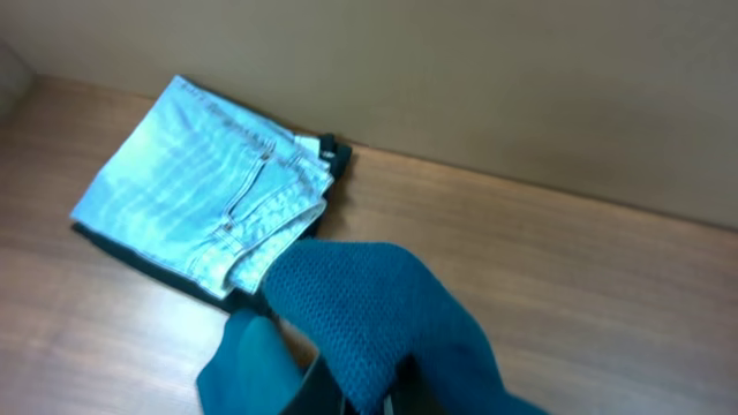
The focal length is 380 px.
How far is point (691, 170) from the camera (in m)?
0.43
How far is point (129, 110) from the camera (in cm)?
59.4
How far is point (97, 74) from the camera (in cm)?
58.2
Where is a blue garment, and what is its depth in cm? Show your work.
Position in the image: (203, 197)
Edges: (165, 268), (253, 113)
Apparent size = sqrt((253 - 165)^2 + (268 - 113)^2) = 178 px
Physical size: about 22.9 cm
Distance = focal length * physical size / apparent size = 380 * 22.9 / 178 = 48.9 cm
